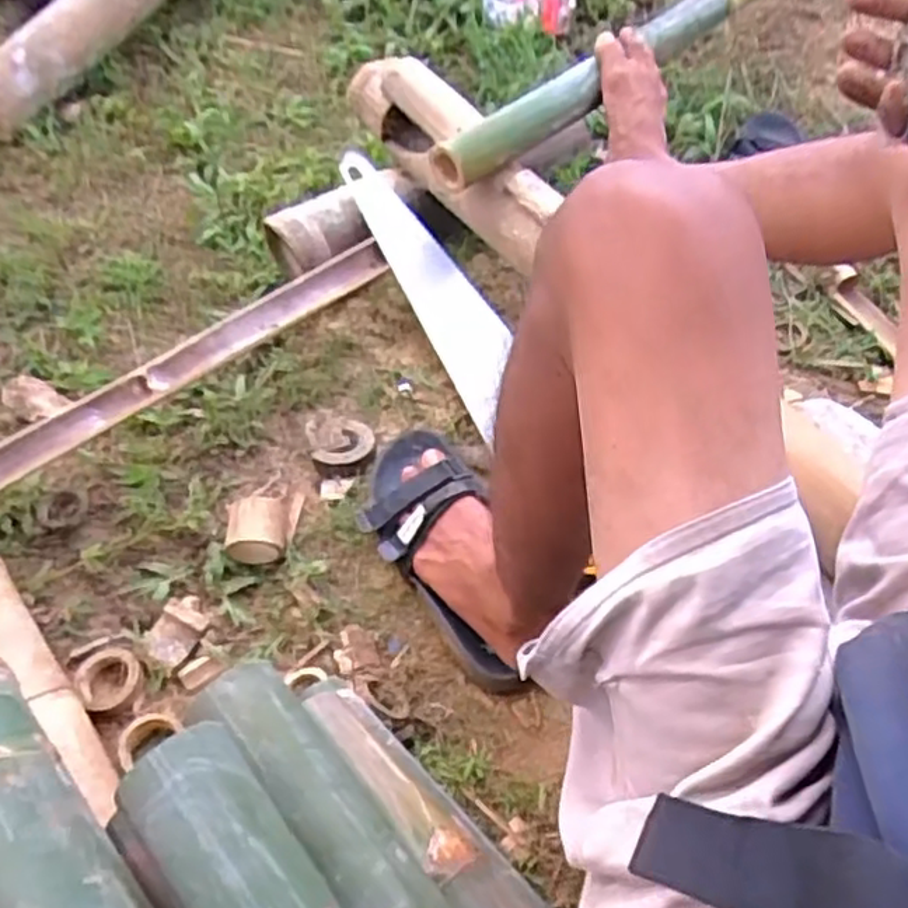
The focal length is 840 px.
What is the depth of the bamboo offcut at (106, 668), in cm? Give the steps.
Endpoints: (73, 679), (142, 679)
True span ≈ 6.2 cm
Apparent span = 142 - 73 = 69 px
Depth = focal length × true span / apparent span = 840 × 6.2 / 69 = 75.5 cm
